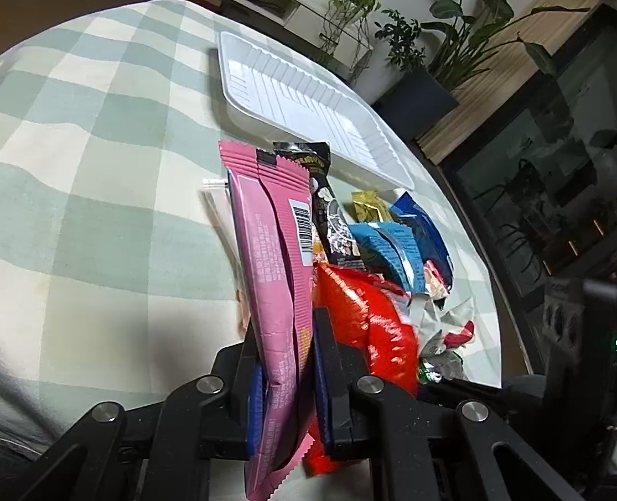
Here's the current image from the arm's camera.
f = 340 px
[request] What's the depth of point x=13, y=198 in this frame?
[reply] ~135 mm
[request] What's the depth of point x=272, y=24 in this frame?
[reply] ~1765 mm
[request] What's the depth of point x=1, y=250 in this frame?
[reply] ~120 mm
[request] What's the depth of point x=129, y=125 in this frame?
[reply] ~219 mm
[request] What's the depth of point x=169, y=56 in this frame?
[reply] ~305 mm
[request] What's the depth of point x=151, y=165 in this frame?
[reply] ~216 mm
